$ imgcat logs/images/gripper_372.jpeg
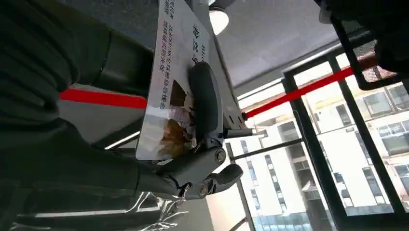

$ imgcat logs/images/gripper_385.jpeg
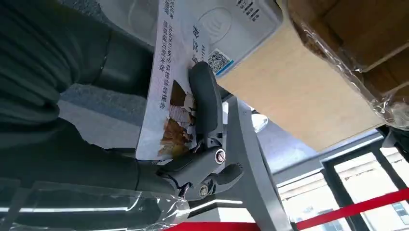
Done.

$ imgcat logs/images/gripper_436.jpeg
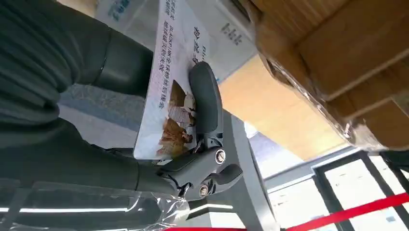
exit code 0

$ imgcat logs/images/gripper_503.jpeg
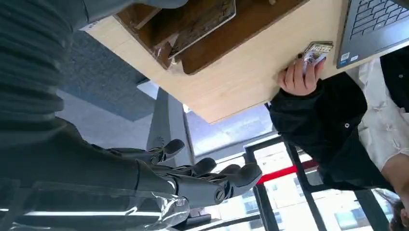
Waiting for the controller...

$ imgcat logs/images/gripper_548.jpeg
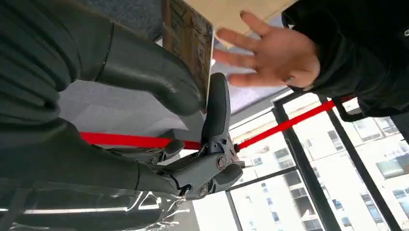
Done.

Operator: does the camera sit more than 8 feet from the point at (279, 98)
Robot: Yes.
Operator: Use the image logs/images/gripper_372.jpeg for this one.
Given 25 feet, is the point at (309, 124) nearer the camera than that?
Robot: Yes.
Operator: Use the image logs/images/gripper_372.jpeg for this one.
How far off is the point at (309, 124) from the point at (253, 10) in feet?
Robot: 7.1 feet.
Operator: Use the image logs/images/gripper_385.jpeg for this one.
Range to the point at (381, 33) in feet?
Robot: 0.4 feet.
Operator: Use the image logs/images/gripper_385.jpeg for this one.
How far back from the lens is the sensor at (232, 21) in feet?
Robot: 0.5 feet.
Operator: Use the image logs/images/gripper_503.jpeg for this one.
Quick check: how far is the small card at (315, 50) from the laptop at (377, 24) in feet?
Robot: 0.4 feet.
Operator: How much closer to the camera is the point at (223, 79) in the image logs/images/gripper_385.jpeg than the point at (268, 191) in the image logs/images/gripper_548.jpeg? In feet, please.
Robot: 10.8 feet.
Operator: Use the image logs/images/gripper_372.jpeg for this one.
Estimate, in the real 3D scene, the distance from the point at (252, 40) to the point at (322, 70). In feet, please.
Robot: 5.7 feet.
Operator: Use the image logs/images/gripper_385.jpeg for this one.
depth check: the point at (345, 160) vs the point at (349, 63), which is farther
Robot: The point at (345, 160).
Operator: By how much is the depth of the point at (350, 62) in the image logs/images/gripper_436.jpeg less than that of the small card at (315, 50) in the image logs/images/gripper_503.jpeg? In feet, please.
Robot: 1.1 feet.
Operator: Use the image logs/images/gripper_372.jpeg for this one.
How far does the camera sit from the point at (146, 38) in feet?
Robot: 5.8 feet.
